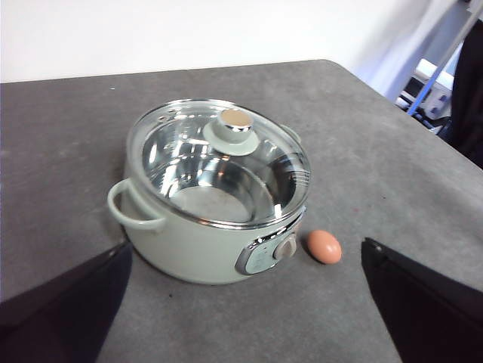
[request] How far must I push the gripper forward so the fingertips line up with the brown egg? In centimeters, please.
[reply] Estimated 33.3 cm.
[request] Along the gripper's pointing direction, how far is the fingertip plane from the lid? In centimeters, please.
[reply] The lid: 40.2 cm.
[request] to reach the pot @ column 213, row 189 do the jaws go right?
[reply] No.
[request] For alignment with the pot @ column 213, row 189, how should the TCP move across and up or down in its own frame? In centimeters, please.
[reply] It's 5.5 cm left and 13.7 cm down in the gripper's frame.
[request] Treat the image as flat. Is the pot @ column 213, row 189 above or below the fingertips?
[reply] In the image, the pot @ column 213, row 189 is above the fingertips.
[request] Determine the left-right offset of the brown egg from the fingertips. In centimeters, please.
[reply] Looks like 11.7 cm right.
